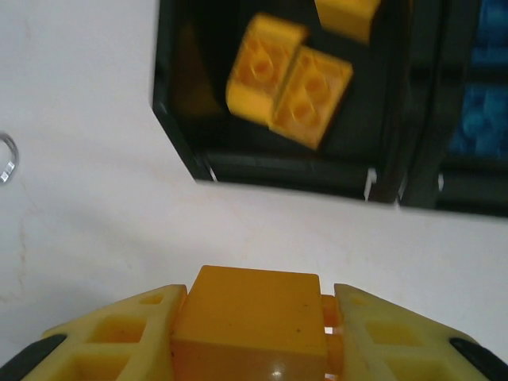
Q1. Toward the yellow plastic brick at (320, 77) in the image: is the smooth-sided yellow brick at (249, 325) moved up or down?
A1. up

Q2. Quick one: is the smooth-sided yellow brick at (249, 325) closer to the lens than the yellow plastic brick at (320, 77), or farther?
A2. closer

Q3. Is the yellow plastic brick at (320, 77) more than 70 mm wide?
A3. No.

